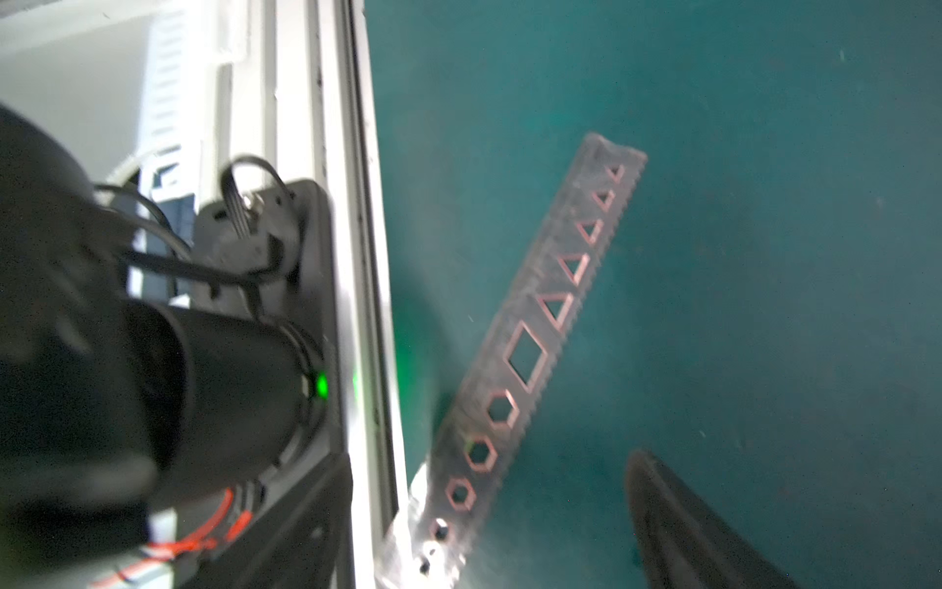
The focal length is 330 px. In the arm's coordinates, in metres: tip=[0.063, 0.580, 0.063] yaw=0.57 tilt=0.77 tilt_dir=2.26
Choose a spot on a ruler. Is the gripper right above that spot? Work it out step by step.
Ruler: at (456, 483)
Spot straight below the gripper: (502, 452)
Gap right in the picture ≈ -0.020 m
Gap up in the picture ≈ -0.013 m
Picture right, in the arm's axes = (cos(yaw), sin(yaw)) = (cos(0.57), sin(0.57)) = (0.842, 0.540)
Picture up, in the arm's axes = (-sin(yaw), cos(yaw)) = (-0.540, 0.842)
Move = gap right × picture right + gap up × picture up = -0.020 × (0.842, 0.540) + (-0.013) × (-0.540, 0.842) = (-0.010, -0.022) m
New position = tip + move = (0.063, 0.580) + (-0.010, -0.022) = (0.053, 0.558) m
Length of the move = √((-0.010)² + (-0.022)²) = 0.024 m
Lined up (within 0.02 m)? 0.024 ≥ 0.02, so no
